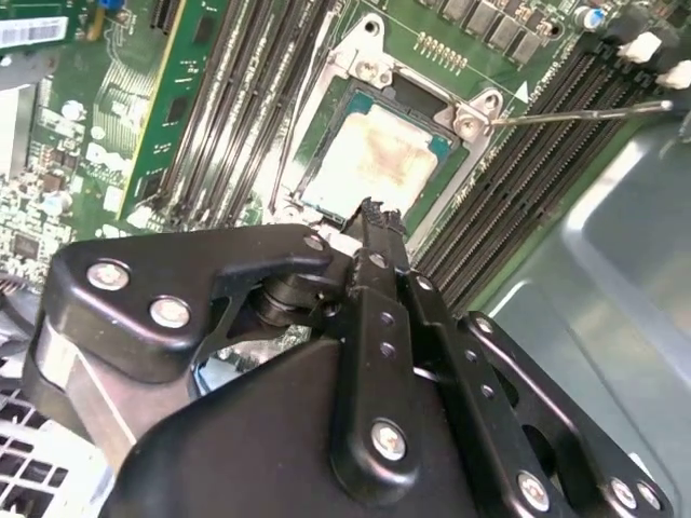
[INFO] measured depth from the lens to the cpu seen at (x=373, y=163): 17.8 cm.
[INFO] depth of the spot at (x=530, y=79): 16.8 cm.
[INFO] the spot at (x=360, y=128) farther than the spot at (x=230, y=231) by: 7.1 cm.
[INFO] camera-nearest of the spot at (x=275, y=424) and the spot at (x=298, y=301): The spot at (x=275, y=424).
